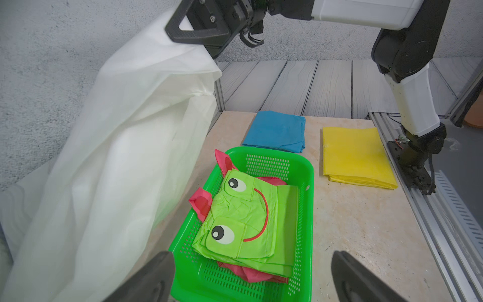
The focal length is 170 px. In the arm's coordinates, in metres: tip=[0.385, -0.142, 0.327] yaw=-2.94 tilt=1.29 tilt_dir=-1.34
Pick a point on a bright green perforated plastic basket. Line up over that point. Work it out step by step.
Bright green perforated plastic basket: at (306, 167)
Spot straight below the gripper: below the image
Error right in the image: about 0.130 m
Error up in the image: about 0.275 m
Image right, in the arm's axes = (cos(yaw), sin(yaw)) = (cos(-2.94), sin(-2.94)) = (-0.980, -0.200)
Image up, in the arm's axes = (-sin(yaw), cos(yaw)) = (0.200, -0.980)
Move = error right * image right + error up * image up = 0.130 * (-0.980, -0.200) + 0.275 * (0.200, -0.980) = (-0.072, -0.296) m
New position = tip + move = (0.385, -0.142) + (-0.072, -0.296) = (0.313, -0.438) m
Distance to move = sqrt((-0.072)^2 + (-0.296)^2) = 0.305 m
Lined up already (within 0.02 m)? 0.305 >= 0.02, so no
